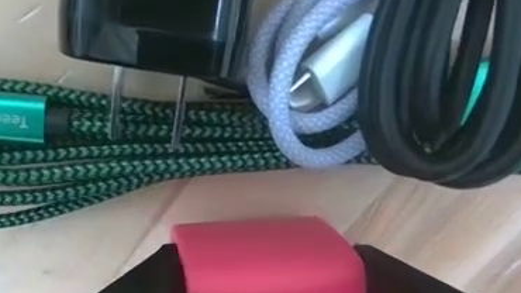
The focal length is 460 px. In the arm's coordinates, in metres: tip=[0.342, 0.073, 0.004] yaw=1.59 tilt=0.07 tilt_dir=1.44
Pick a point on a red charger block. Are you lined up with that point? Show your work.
Red charger block: pixel (272, 269)
Spot straight below the gripper: (270, 262)
Offset right in the picture ~ -0.001 m
Offset up in the picture ~ 0.005 m
Picture right, in the arm's axes = (cos(yaw), sin(yaw)) = (cos(1.59), sin(1.59)) = (-0.019, 1.000)
Picture up, in the arm's axes = (-sin(yaw), cos(yaw)) = (-1.000, -0.019)
Move = offset right * picture right + offset up * picture up = -0.001 * (-0.019, 1.000) + 0.005 * (-1.000, -0.019) = (-0.005, -0.001) m
Goal = tip + move = (0.342, 0.073) + (-0.005, -0.001) = (0.337, 0.072) m
Length of the move = sqrt((-0.005)**2 + (-0.001)**2) = 0.005 m
Lined up (within 0.02 m)? 0.005 < 0.02, so yes
